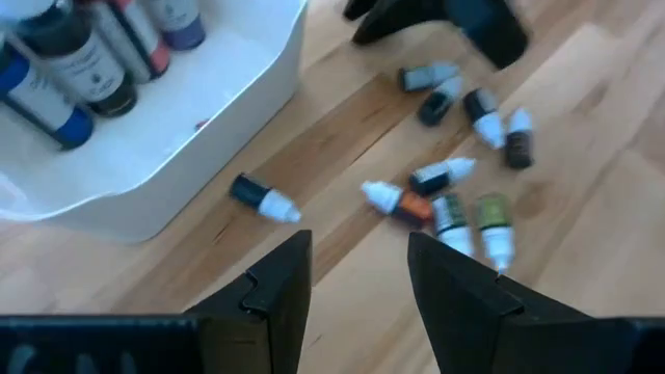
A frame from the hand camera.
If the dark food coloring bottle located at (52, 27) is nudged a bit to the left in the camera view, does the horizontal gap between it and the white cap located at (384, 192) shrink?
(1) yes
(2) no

2

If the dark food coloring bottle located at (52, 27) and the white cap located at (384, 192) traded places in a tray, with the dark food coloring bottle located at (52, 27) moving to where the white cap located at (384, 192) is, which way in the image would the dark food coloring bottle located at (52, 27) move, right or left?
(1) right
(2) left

1

